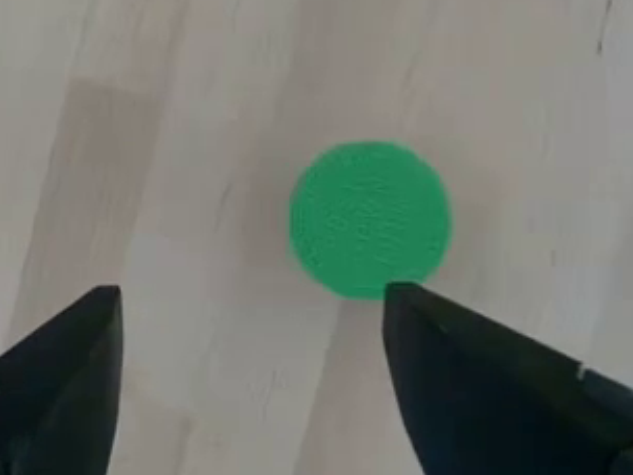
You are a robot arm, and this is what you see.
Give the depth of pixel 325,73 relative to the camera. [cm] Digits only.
28.4
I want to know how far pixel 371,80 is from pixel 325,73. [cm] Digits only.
1.9
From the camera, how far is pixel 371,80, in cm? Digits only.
28.3
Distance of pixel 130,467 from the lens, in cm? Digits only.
29.4
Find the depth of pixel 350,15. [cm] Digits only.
28.3
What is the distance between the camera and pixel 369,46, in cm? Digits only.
28.3
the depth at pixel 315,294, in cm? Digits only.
28.8
